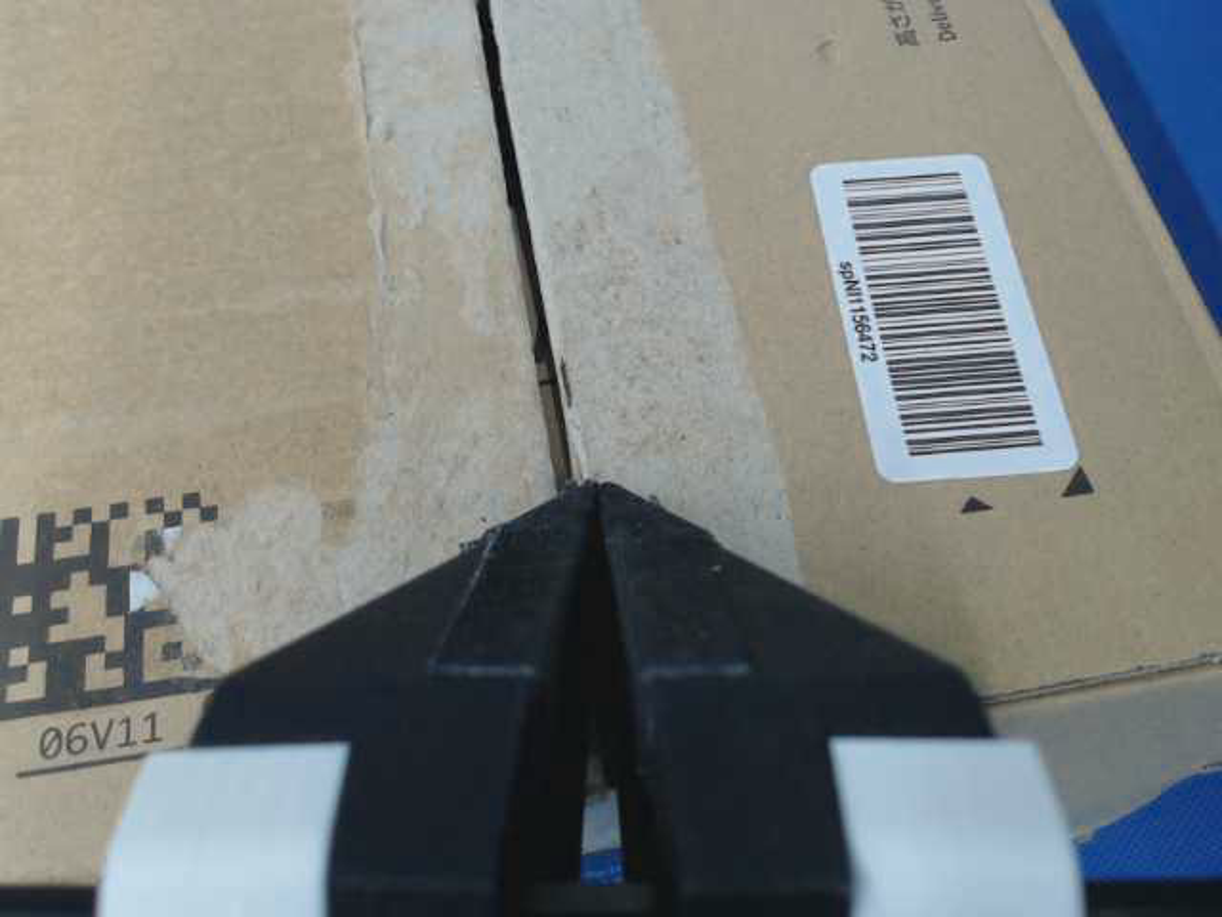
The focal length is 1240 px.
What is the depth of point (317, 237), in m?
0.19
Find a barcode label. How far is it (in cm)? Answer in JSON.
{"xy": [961, 400], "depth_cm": 17.7}
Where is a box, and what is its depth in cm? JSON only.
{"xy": [718, 333], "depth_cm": 18.1}
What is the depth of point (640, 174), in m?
0.19
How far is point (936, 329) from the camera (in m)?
0.18
